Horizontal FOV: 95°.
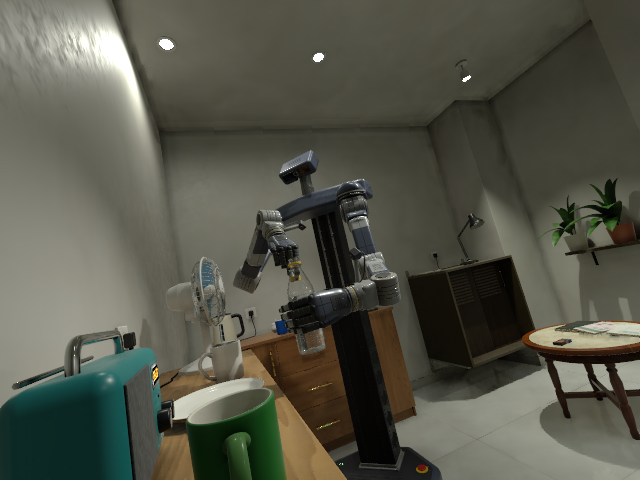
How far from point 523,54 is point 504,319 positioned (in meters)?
2.285

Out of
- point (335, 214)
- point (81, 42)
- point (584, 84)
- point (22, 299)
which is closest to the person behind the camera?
point (22, 299)

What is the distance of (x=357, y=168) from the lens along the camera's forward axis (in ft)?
9.799

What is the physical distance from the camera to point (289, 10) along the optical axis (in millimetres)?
1670

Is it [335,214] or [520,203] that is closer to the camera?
[335,214]

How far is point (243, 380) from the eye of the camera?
68.4 cm

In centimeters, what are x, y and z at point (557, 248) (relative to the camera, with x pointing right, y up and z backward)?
(218.8, -7.8, -272.2)

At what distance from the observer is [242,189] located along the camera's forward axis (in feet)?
8.441

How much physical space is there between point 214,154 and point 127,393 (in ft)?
8.438

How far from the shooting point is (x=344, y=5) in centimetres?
171.3

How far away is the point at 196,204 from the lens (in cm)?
242.6

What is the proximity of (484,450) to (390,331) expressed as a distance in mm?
855

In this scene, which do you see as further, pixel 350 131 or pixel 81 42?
pixel 350 131

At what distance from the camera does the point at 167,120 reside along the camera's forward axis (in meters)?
2.353

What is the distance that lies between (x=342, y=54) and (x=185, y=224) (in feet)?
5.677

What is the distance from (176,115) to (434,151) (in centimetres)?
263.1

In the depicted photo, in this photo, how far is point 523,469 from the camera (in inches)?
56.04

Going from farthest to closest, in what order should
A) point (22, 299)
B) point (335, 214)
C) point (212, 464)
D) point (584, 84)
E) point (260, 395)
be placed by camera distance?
point (584, 84)
point (335, 214)
point (22, 299)
point (260, 395)
point (212, 464)

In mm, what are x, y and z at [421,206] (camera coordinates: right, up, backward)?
(1074, 354, -3126)

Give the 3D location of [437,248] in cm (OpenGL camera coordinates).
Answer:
(121.9, -8.8, -306.7)

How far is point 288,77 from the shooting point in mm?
2179

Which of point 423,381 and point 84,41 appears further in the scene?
point 423,381

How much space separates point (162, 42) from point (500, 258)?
2.932 metres
